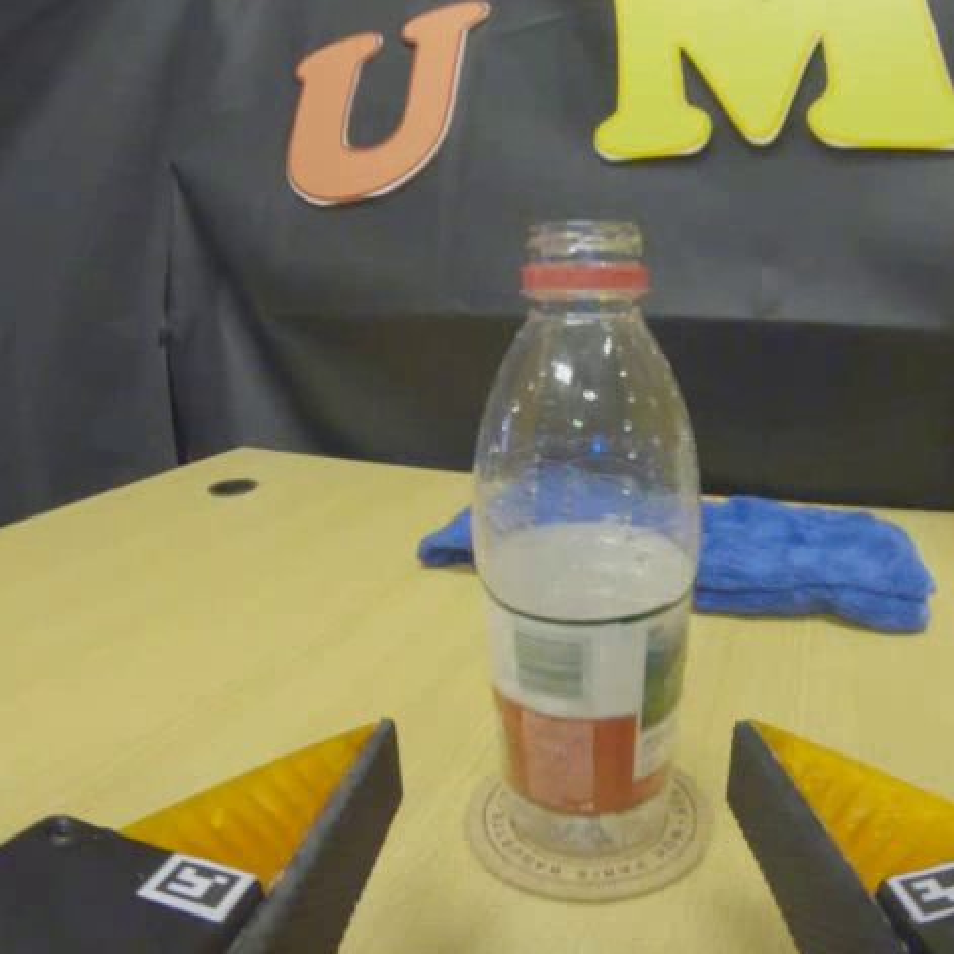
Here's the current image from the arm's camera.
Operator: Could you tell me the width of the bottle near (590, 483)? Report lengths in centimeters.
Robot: 5.6 cm
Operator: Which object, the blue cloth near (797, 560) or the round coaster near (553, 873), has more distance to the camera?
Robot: The blue cloth
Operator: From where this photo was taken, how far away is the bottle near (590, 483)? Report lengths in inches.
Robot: 5.7 in
